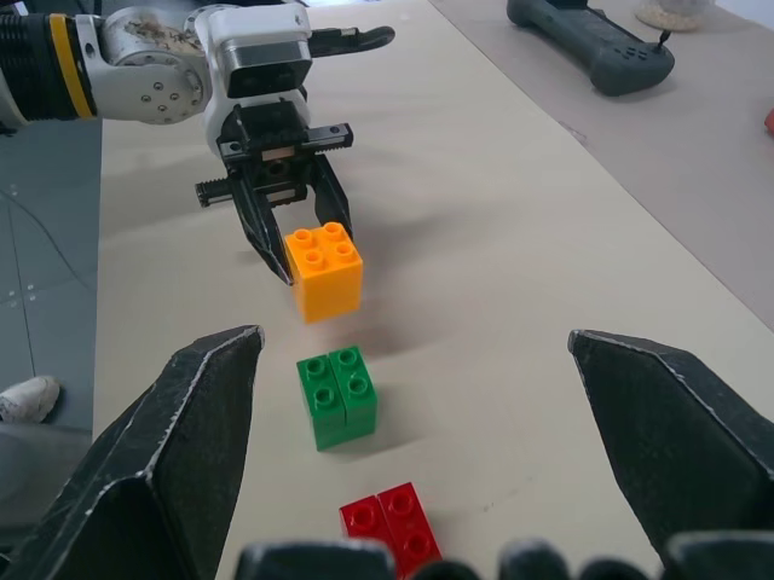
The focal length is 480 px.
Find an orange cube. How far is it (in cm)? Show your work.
Location: (327, 265)
Opposite edges: (317, 229), (337, 315)
Size in the image = √((337 − 317)² + (315 − 229)²) = 88 px
Physical size ≈ 4.5 cm
Depth = focal length × physical size ÷ size in the image = 480 × 4.5 ÷ 88 = 24.5 cm
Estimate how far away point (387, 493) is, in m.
0.189
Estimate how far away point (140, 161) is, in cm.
37.5
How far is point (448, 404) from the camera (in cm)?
25.1
